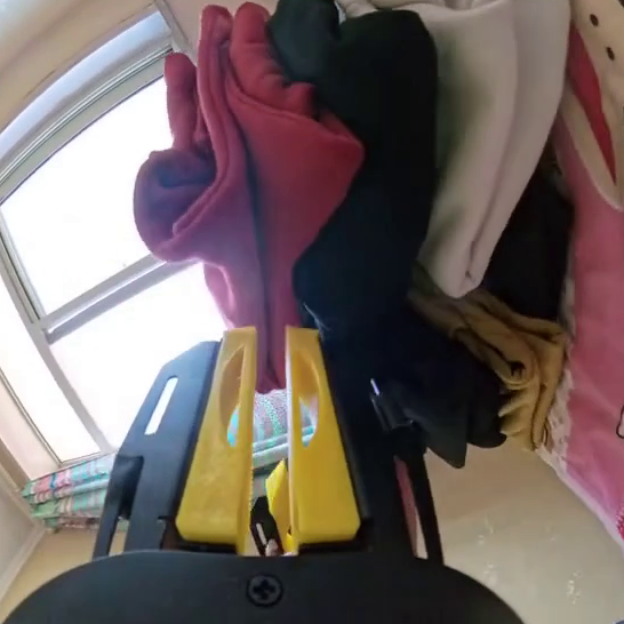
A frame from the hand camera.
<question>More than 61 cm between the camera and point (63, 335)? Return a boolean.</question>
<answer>True</answer>
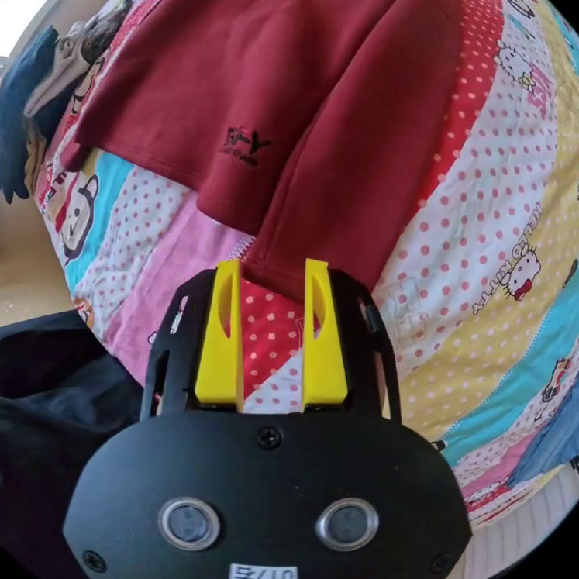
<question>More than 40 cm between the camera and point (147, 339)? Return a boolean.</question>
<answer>False</answer>
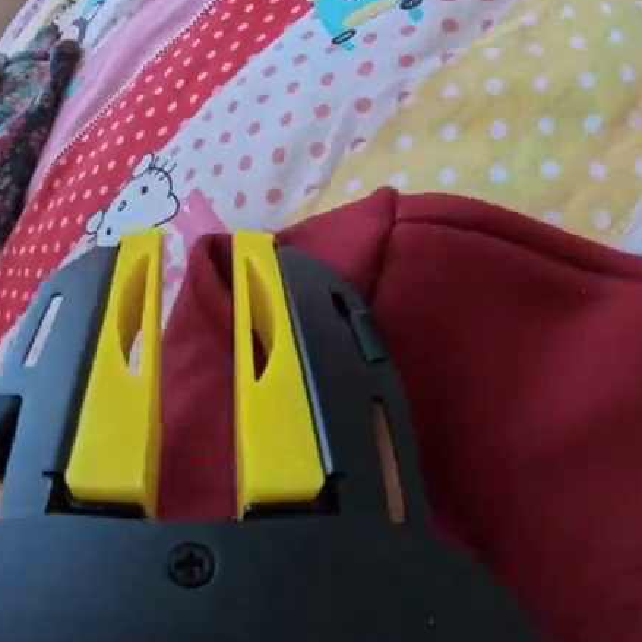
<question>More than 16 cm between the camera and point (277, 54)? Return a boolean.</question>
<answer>True</answer>
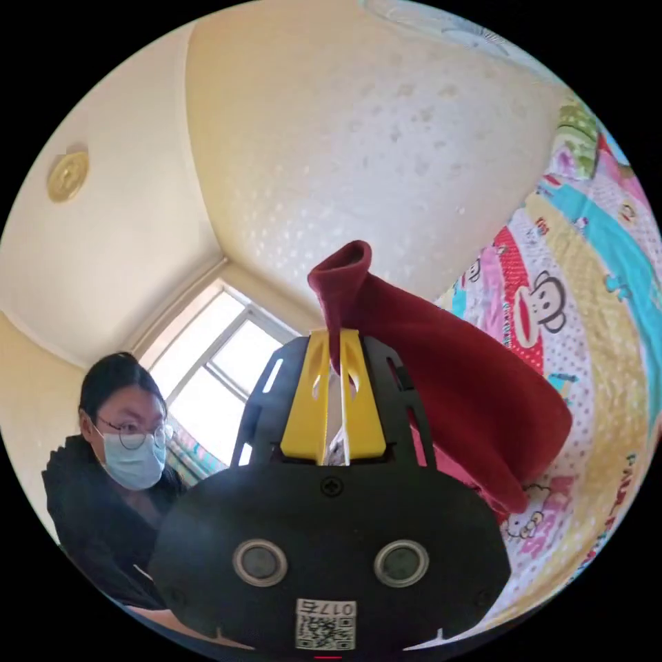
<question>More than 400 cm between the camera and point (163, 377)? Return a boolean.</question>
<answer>False</answer>
